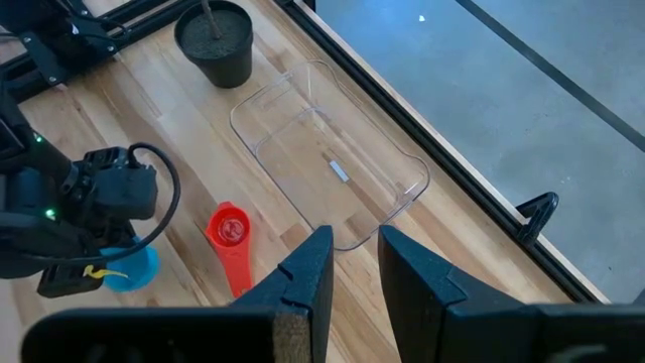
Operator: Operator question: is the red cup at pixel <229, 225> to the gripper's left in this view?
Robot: yes
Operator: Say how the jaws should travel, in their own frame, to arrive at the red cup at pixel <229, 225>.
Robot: left: 6.3in, down: 6.9in and forward: 13.3in
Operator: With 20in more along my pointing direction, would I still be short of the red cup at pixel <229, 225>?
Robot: no
